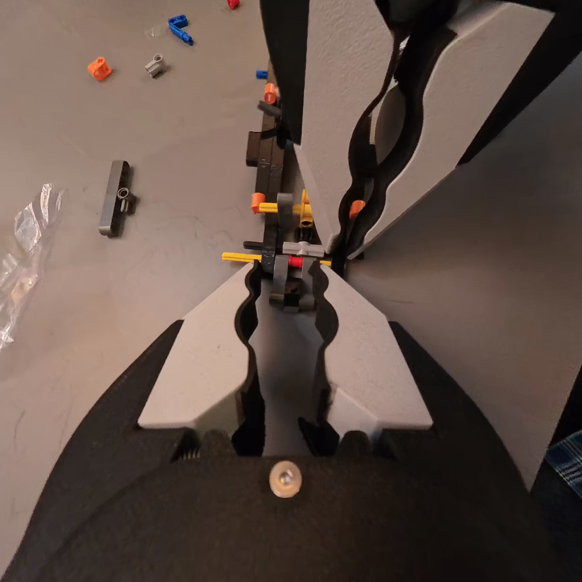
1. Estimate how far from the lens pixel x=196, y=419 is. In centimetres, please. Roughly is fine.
It's 6 cm away.
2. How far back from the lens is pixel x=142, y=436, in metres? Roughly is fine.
0.06 m or so.
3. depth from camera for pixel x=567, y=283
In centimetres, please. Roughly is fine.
Looks like 15 cm.
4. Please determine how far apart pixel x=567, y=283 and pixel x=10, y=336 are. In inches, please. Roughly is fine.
The distance is about 13 in.
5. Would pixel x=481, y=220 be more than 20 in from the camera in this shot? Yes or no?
no
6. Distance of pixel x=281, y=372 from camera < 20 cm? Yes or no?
yes
